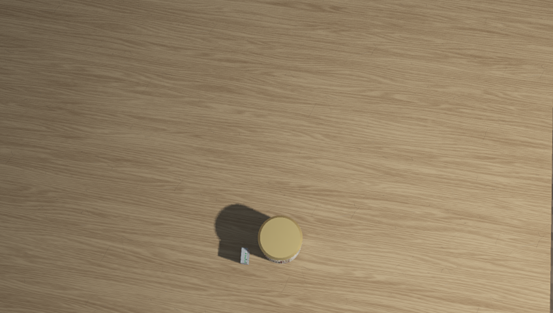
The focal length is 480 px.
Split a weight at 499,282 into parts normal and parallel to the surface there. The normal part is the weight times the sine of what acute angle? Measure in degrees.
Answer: 90
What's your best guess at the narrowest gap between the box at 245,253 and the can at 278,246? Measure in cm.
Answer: 2.2
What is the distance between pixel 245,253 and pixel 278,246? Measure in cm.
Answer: 7.8
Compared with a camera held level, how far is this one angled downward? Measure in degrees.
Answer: 75
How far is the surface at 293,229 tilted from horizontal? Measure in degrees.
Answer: 0
